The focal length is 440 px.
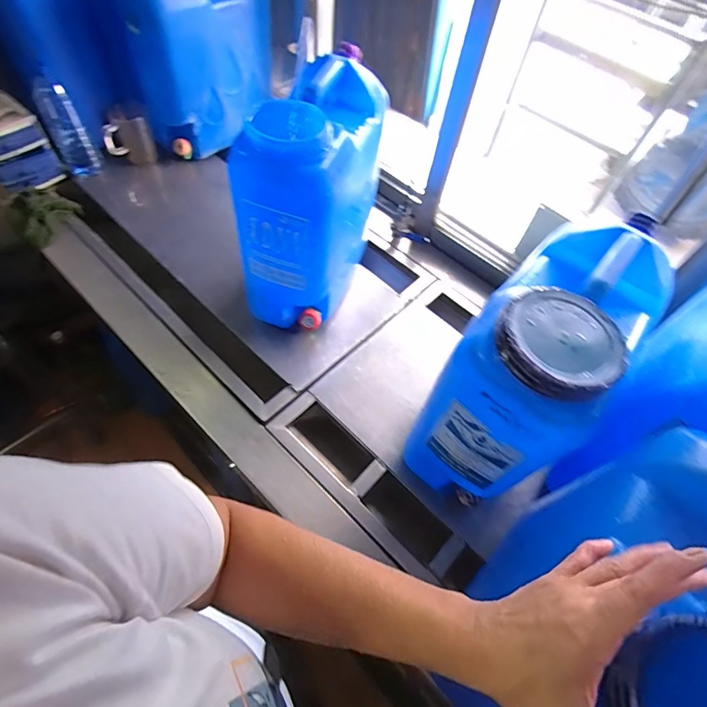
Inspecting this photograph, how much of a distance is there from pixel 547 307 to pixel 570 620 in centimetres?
28.5

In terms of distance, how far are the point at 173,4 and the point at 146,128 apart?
28.6 centimetres

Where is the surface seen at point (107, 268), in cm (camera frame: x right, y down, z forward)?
(-54.7, -19.0, 96.8)

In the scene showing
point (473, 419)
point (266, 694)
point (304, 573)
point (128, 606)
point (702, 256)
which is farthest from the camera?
point (702, 256)

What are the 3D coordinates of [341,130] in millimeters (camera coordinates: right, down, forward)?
(-18, -336, 653)

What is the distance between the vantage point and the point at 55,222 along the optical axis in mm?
1009

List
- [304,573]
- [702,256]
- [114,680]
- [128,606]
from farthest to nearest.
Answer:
1. [702,256]
2. [304,573]
3. [128,606]
4. [114,680]

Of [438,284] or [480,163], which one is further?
[480,163]

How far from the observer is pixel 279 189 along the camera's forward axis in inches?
24.62

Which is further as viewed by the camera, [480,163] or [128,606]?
[480,163]

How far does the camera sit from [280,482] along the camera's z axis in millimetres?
761

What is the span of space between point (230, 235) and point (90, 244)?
319 millimetres

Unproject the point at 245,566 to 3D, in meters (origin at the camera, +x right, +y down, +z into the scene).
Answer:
(-0.079, 0.156, 0.323)

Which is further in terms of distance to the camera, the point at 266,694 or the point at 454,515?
the point at 454,515

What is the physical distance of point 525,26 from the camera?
1098 mm

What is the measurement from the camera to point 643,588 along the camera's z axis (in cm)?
26.0

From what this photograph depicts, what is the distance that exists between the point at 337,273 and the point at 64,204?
725 millimetres

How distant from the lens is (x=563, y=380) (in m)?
0.397

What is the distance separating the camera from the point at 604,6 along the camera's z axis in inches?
42.86

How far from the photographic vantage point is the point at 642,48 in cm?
121.1

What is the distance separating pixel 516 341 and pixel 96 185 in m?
1.189

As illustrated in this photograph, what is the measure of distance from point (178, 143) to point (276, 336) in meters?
0.643

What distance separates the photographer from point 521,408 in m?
0.444
